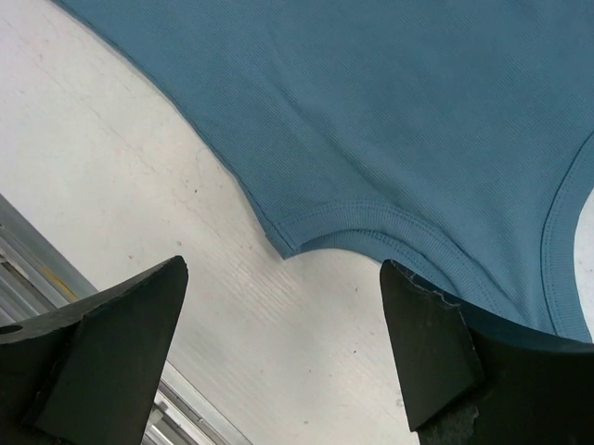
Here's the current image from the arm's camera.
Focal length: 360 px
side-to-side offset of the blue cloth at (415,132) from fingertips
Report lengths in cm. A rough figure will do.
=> Should be 8 cm right.
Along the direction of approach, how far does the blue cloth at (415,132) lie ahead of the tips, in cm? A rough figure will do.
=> Approx. 11 cm.
